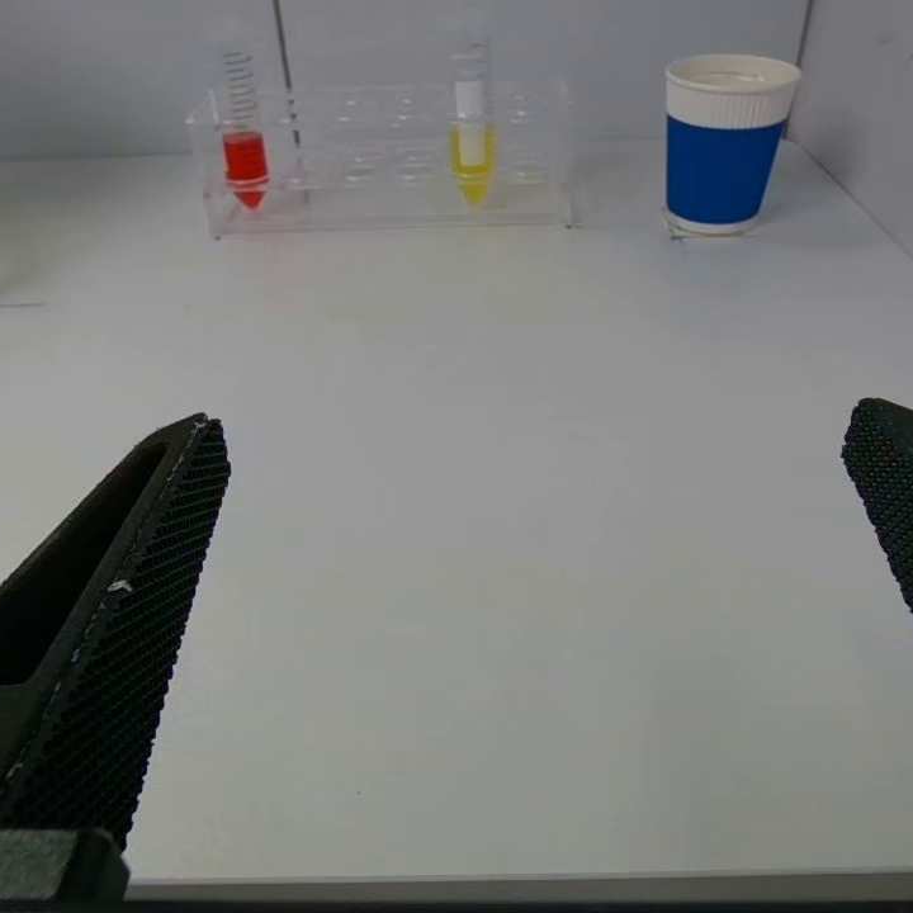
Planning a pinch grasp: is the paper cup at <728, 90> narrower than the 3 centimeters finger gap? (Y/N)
N
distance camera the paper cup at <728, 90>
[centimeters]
45.6
